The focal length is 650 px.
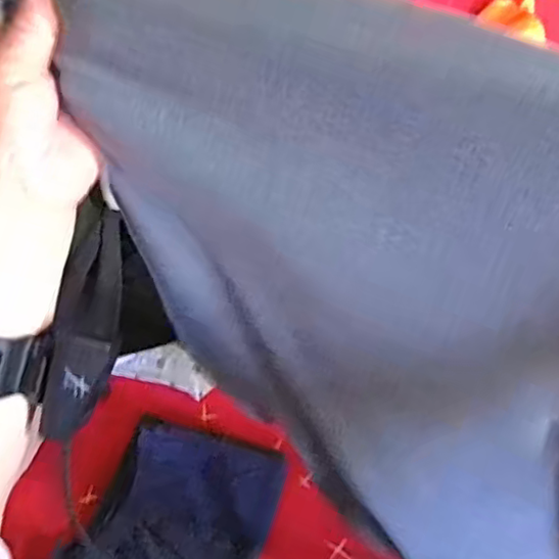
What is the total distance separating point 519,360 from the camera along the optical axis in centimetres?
35.0

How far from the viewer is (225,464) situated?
728 millimetres

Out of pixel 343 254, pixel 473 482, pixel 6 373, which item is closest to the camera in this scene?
pixel 343 254

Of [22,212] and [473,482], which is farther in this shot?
[473,482]

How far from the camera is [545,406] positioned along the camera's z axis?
38.8 centimetres

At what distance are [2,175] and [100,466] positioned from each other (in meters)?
0.529

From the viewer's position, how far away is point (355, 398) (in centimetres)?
38.8

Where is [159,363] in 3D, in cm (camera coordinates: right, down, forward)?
(-14.9, 10.5, 80.3)

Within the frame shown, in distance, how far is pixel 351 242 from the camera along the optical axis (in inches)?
12.22

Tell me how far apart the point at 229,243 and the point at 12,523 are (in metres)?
0.496

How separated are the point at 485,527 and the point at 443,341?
0.244 metres

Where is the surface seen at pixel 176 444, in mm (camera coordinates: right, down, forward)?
(-117, 186, 727)

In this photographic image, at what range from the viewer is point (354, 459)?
1.452ft

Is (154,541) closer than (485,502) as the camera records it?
No

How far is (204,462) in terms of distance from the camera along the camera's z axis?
726 mm

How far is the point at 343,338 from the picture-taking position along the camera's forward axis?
0.354 m

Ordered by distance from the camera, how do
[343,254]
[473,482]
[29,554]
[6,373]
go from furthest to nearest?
[29,554], [473,482], [6,373], [343,254]

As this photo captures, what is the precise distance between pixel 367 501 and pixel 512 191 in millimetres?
292

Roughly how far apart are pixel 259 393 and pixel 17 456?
0.157 m

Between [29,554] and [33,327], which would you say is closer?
[33,327]

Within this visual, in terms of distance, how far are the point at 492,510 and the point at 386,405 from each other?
0.569 ft

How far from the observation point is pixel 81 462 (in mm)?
766

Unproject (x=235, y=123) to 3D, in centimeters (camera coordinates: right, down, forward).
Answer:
(-2.1, -7.3, 30.5)
